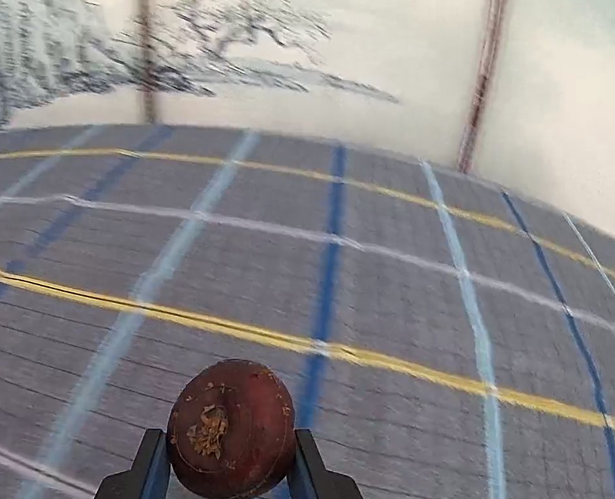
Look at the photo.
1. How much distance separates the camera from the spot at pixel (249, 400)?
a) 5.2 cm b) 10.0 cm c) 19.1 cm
b) 10.0 cm
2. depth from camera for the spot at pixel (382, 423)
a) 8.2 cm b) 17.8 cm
b) 17.8 cm
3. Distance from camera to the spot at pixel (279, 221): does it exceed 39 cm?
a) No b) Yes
a) No
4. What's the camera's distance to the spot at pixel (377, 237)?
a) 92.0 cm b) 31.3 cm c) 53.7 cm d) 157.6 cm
b) 31.3 cm
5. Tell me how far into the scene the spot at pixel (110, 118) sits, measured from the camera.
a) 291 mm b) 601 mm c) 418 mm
b) 601 mm
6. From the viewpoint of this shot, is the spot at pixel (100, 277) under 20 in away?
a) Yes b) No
a) Yes
